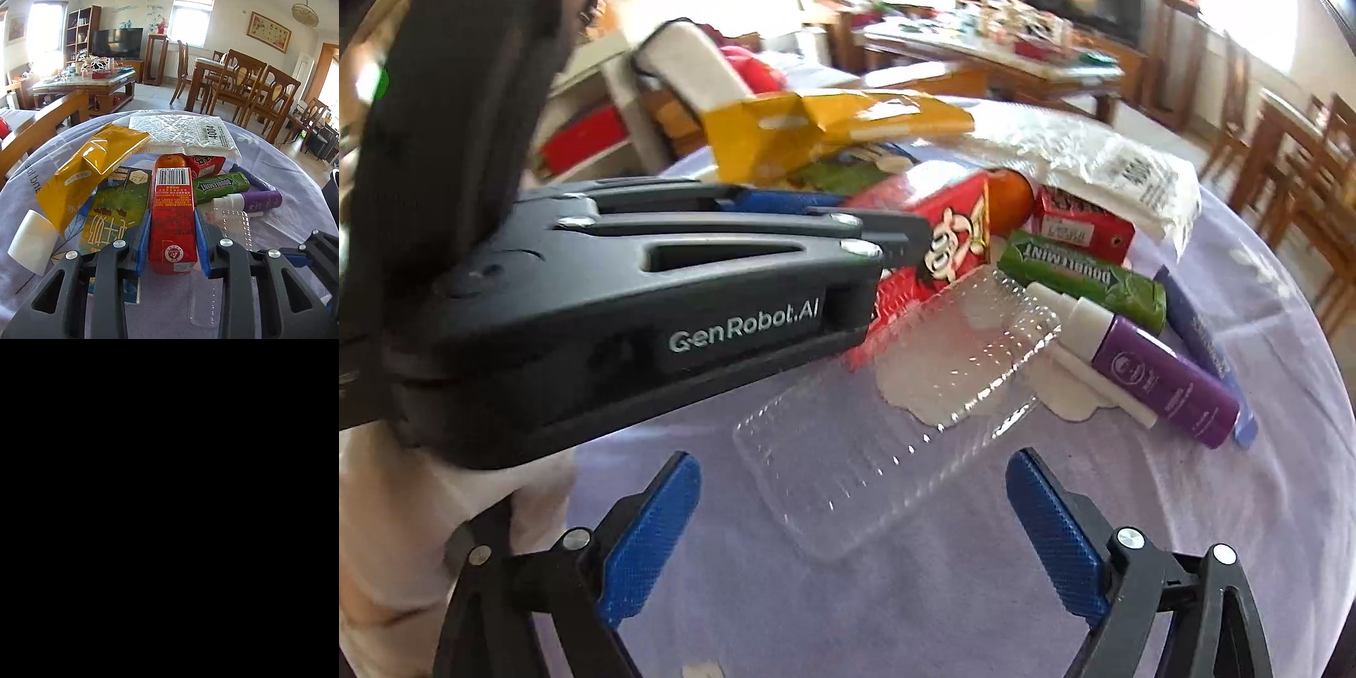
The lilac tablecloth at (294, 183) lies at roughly 24 cm from the camera.
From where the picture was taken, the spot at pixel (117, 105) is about 186 cm away.
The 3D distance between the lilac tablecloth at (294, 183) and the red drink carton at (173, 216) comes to 28 cm.
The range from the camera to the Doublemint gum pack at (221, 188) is 18 cm.
